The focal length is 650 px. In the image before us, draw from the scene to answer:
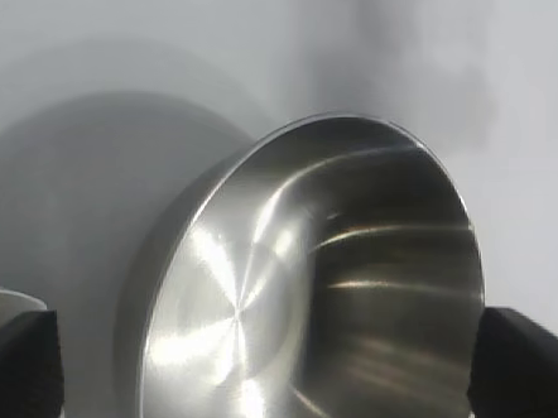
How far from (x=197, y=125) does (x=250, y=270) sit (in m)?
0.09

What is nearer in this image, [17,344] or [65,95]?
[17,344]

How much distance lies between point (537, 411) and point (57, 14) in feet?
0.95

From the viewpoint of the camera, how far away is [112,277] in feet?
1.11

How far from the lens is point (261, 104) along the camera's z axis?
0.40m

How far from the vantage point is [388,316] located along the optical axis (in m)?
0.38

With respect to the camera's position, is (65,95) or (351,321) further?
(351,321)

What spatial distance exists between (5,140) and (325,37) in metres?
0.22

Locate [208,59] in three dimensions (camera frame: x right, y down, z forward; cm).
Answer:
(-4.1, -8.6, 37.7)

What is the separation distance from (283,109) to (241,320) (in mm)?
135

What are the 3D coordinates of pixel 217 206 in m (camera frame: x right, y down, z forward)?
(-0.034, -0.001, 0.359)

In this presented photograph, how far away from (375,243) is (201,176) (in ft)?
0.36

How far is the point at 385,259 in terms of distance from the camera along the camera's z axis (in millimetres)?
382

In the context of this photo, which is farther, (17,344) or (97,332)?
(97,332)

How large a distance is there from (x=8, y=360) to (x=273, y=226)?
0.29m

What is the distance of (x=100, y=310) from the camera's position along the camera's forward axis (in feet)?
1.10

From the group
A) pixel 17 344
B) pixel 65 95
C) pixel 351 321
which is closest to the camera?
pixel 17 344

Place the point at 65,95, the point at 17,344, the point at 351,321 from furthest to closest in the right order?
1. the point at 351,321
2. the point at 65,95
3. the point at 17,344

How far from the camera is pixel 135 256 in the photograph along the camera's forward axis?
0.35m

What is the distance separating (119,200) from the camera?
34.1 centimetres

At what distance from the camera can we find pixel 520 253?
0.59 metres

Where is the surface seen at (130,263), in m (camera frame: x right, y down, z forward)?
(-0.079, 0.029, 0.346)

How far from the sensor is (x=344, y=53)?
45.0 cm
